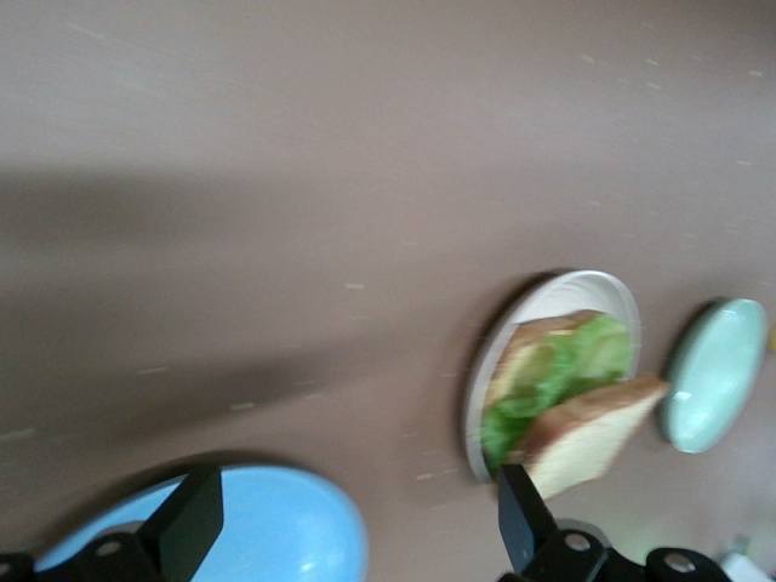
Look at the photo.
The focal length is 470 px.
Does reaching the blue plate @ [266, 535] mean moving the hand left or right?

Left.

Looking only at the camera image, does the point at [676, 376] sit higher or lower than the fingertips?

Higher.

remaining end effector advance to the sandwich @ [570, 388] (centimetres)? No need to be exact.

20 centimetres.

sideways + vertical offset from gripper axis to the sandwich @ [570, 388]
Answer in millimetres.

Right by 148 millimetres and down by 27 millimetres.

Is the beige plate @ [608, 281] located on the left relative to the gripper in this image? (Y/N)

N.

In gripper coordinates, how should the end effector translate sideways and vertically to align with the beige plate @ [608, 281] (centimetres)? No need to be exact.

Right by 19 centimetres and up by 5 centimetres.

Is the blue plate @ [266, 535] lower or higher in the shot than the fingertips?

Lower.

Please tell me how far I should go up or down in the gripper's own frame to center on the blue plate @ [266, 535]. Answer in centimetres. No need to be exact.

Down by 10 centimetres.

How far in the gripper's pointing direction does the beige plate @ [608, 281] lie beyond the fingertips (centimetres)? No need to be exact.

24 centimetres.

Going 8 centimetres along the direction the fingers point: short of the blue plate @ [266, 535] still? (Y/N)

Y.

